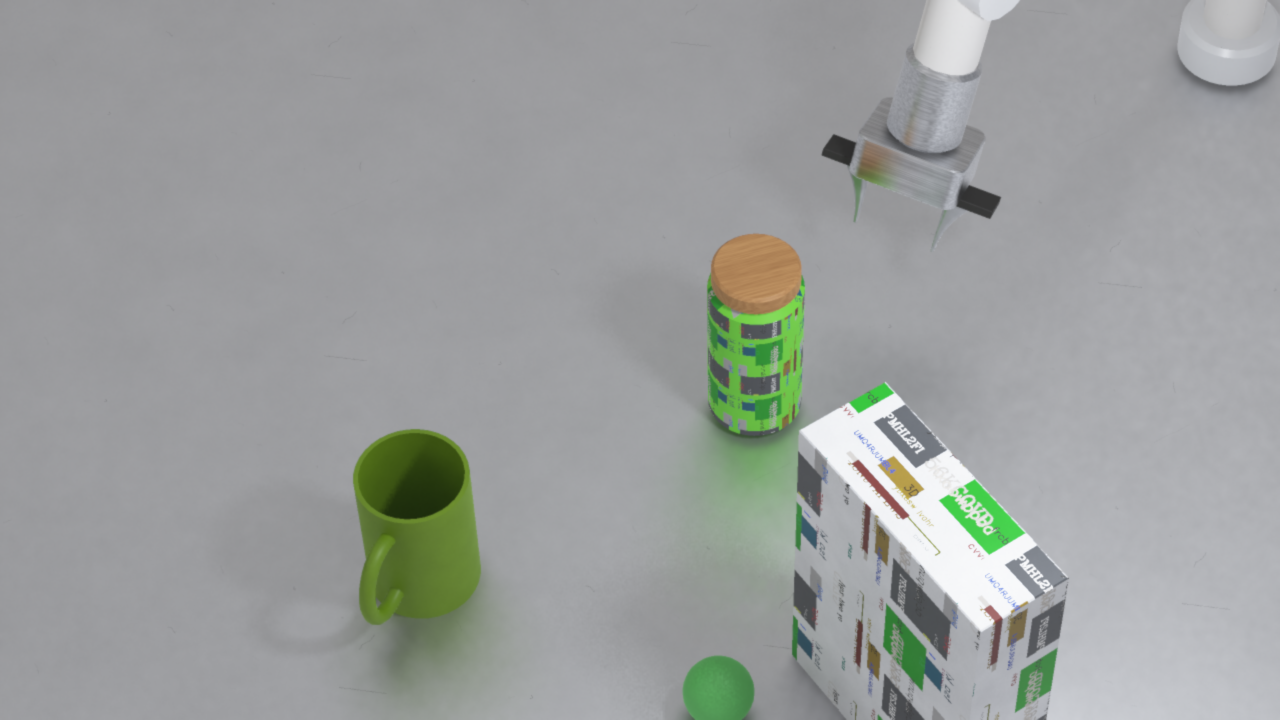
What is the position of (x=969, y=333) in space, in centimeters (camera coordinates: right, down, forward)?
(21.7, -1.7, 194.3)

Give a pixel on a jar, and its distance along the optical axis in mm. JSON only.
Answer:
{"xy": [755, 334], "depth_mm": 1806}

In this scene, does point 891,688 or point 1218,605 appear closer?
point 891,688

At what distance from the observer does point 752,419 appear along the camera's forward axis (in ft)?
6.15

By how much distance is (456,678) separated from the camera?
5.858ft

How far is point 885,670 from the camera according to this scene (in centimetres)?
166.9

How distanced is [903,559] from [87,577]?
55.4cm

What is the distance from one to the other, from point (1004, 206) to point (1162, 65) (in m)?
0.18

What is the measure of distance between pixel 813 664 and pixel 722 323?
21.7cm

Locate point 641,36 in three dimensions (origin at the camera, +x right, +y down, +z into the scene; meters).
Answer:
(0.001, -0.233, 2.120)

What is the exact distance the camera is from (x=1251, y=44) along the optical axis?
205.3cm

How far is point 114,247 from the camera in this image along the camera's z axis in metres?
2.01

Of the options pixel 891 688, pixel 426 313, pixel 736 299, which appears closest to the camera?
pixel 891 688

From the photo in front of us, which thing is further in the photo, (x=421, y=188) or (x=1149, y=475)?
(x=421, y=188)

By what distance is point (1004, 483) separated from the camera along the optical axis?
73.49 inches

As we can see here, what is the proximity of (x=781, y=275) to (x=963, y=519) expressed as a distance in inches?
10.87

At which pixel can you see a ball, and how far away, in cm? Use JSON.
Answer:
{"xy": [718, 689], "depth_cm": 172.9}

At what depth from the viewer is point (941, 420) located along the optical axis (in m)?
1.90

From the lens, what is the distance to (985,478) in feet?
6.13
